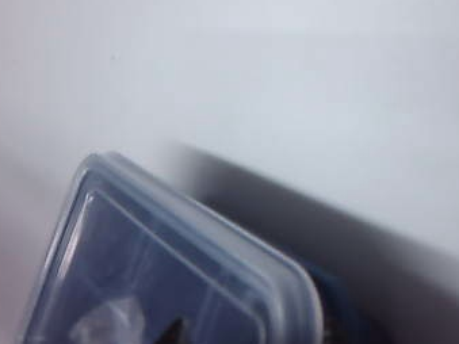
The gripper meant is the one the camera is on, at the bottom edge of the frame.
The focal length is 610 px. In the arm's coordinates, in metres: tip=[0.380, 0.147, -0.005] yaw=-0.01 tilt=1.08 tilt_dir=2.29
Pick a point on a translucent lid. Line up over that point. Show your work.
Translucent lid: at (140, 260)
Where the gripper would land: (444, 303)
Error right in the image: about -0.066 m
Error up in the image: about 0.004 m
Image right, in the arm's axes = (cos(yaw), sin(yaw)) = (cos(-0.01), sin(-0.01)) = (1.000, -0.010)
Image up, in the arm's axes = (-sin(yaw), cos(yaw)) = (0.010, 1.000)
Move = error right * image right + error up * image up = -0.066 * (1.000, -0.010) + 0.004 * (0.010, 1.000) = (-0.066, 0.005) m
Goal = tip + move = (0.380, 0.147) + (-0.066, 0.005) = (0.314, 0.152) m
Length of the move = sqrt((-0.066)^2 + 0.005^2) = 0.066 m
Lined up before the move (within 0.02 m)? 0.066 >= 0.02, so no
